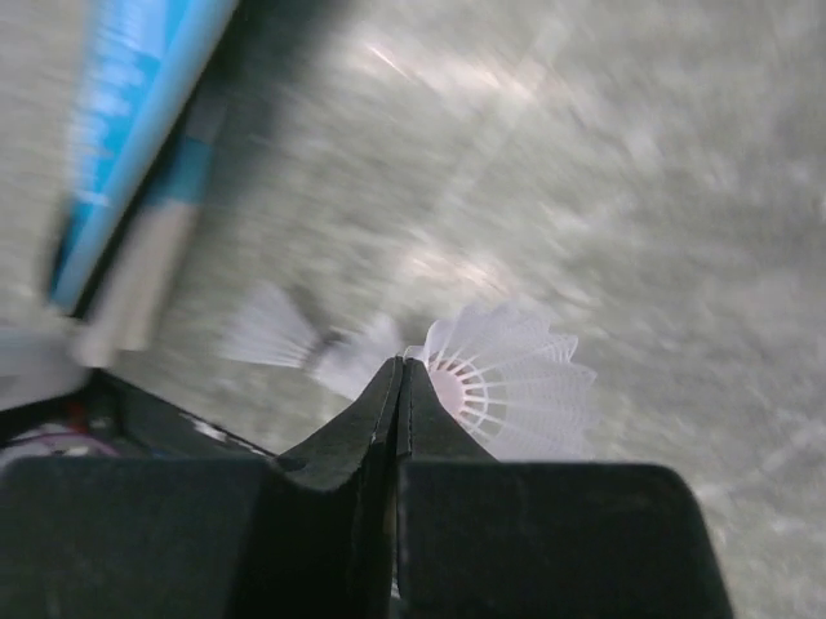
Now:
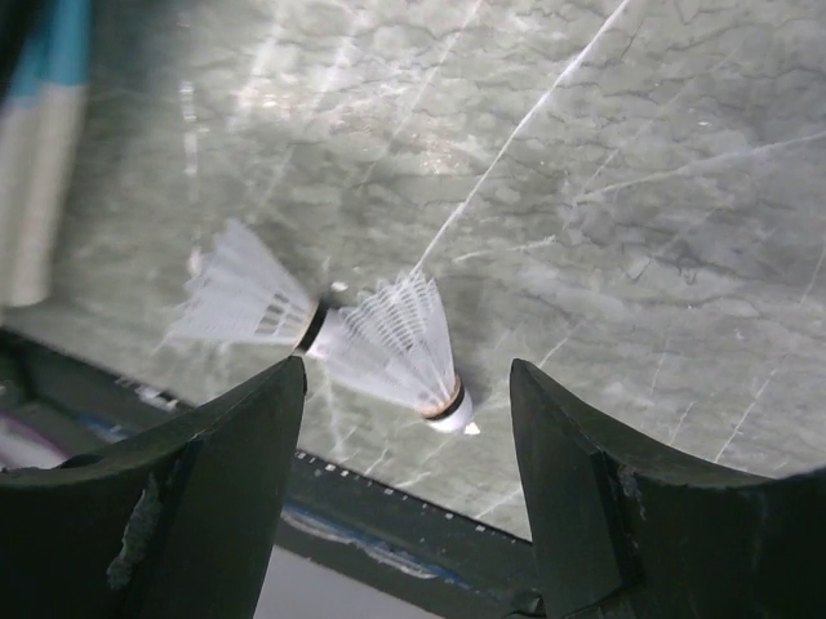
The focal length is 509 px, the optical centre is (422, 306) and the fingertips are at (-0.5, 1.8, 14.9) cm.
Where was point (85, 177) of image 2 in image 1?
[187, 260]
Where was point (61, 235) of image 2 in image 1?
[166, 301]
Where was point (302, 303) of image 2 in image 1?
[310, 339]
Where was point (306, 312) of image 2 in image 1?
[311, 344]
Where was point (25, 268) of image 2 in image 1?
[137, 321]
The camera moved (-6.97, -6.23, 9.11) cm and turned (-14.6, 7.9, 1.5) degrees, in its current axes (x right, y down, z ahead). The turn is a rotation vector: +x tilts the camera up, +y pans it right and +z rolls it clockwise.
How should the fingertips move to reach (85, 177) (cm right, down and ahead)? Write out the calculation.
Match in image 1: (187, 260)
Lens distortion: small
Without the rotation = (187, 260) rotated by (14.6, -7.9, -1.5) degrees = (74, 121)
Disparity in y = 121 - 177 = -56 px
Pixels from centre = 121 - 306 = -185 px
Depth = (focal length * move down - pixels from centre * move ahead) / disparity = (509 * (-6.23) - (-185) * 9.11) / (-56) = (-3171.07 - (-1685.35)) / (-56) = -1485.72 / (-56) = 26.5 cm
Right of the camera: about -17.8 cm
Down from the camera: about -6.8 cm
From the fingertips = (right, down, depth) - fingertips = (-17.8, -6.8, 26.5) - (-0.5, 1.8, 14.9) = (-17.3, -8.6, 11.6) cm
If I closed now, would that point be between the fingertips? no
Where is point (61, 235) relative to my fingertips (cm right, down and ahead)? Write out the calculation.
Match in image 1: (166, 301)
Lens distortion: small
Without the rotation = (166, 301) rotated by (14.6, -7.9, -1.5) degrees = (57, 170)
Disparity in y = 170 - 235 = -65 px
Pixels from centre = 170 - 306 = -136 px
Depth = (focal length * move down - pixels from centre * move ahead) / disparity = (509 * (-6.23) - (-136) * 9.11) / (-65) = (-3171.07 - (-1238.96)) / (-65) = -1932.11 / (-65) = 29.7 cm
Right of the camera: about -21.4 cm
Down from the camera: about -4.2 cm
From the fingertips = (right, down, depth) - fingertips = (-21.4, -4.2, 29.7) - (-0.5, 1.8, 14.9) = (-20.9, -6.0, 14.8) cm
If I closed now, would that point be between the fingertips? no
